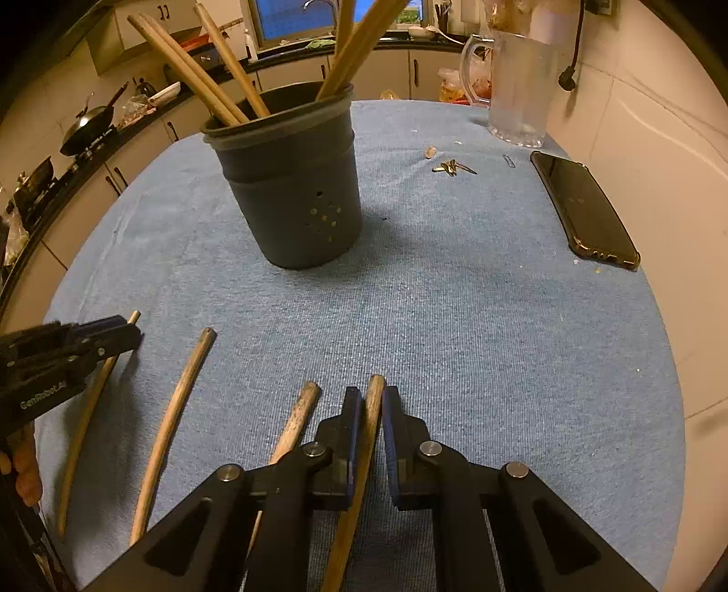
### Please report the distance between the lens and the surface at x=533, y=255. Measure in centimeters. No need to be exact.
Around 17 cm.

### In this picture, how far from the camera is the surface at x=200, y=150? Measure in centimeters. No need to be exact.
Around 32 cm.

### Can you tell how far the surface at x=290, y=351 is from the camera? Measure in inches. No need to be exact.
Around 6 in.

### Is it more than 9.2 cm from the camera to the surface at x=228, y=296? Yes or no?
Yes.

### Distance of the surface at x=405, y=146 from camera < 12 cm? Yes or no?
No.

